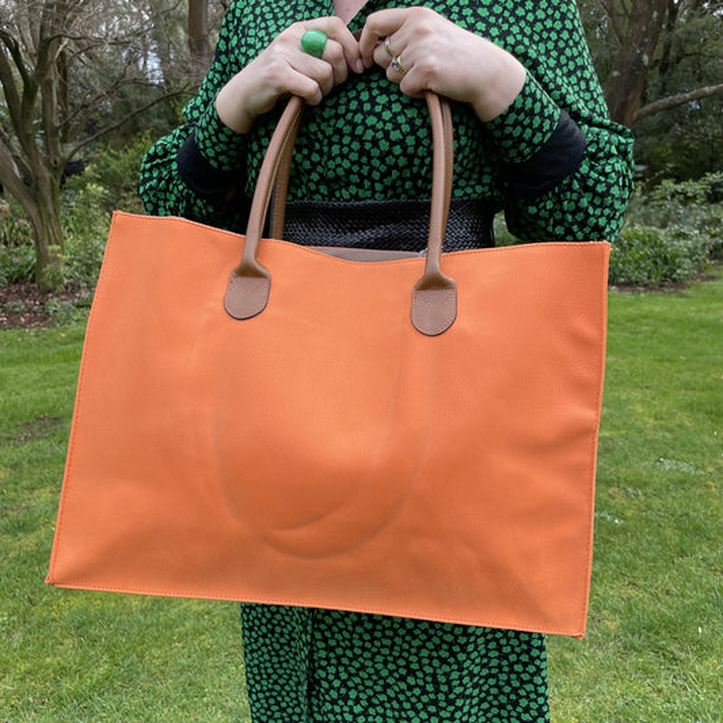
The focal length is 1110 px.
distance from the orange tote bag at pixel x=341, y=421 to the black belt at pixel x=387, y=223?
223 mm

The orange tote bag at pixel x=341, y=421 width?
451 mm

